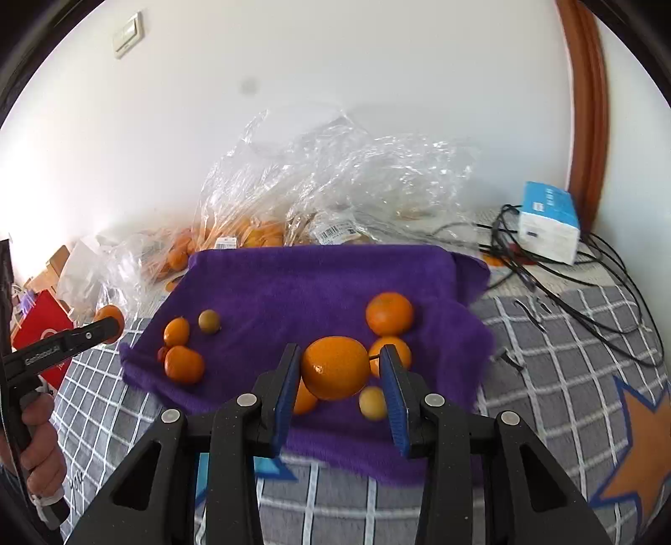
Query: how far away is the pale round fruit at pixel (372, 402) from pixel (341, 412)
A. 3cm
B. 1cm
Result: A
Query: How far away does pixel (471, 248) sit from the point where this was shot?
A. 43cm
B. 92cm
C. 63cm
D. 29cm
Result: D
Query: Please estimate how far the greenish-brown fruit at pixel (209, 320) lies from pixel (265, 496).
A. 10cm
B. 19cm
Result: B
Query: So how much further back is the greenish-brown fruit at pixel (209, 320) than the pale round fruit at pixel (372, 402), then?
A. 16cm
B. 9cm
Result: B
